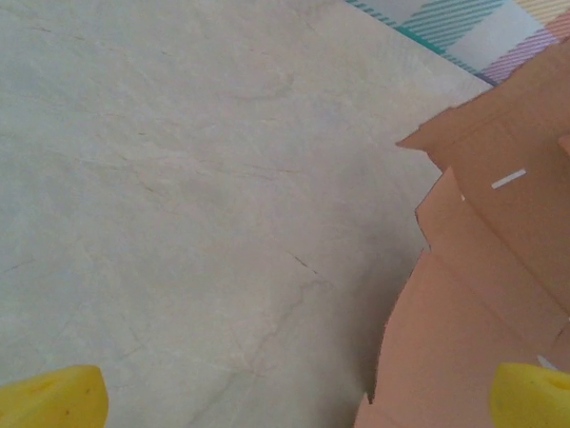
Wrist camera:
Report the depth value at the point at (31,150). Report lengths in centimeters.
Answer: Somewhere near 17.3 centimeters.
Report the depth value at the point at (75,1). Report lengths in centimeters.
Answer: Somewhere near 21.3 centimeters.
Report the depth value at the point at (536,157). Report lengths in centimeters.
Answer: Somewhere near 22.2 centimeters.
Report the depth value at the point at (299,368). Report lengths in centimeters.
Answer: Somewhere near 20.8 centimeters.
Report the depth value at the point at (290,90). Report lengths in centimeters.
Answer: Somewhere near 29.0 centimeters.
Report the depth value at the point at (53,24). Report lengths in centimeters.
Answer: Somewhere near 20.1 centimeters.
